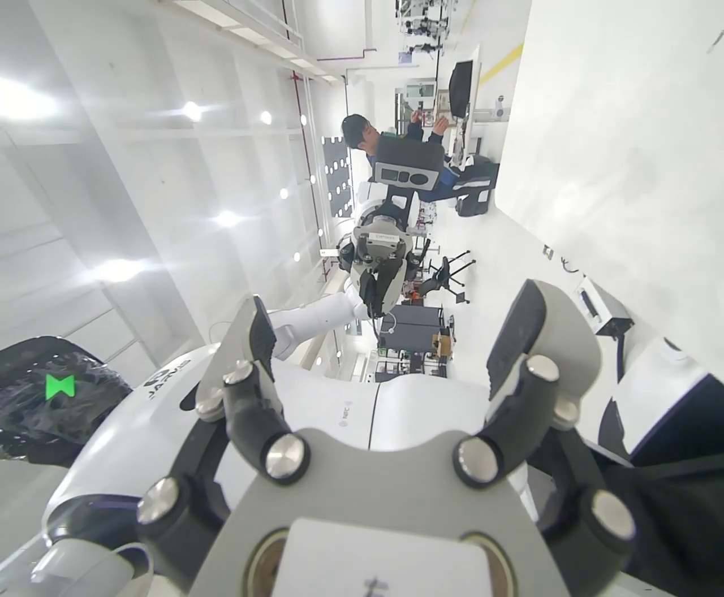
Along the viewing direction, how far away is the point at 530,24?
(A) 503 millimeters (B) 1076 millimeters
A
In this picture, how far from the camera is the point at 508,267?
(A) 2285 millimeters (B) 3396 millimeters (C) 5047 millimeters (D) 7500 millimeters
A
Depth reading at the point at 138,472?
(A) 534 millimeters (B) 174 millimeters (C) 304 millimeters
C
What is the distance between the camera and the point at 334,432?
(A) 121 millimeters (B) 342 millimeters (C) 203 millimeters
B
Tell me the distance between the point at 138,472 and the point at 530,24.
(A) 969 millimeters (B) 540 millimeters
A
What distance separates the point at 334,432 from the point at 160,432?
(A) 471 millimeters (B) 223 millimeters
B
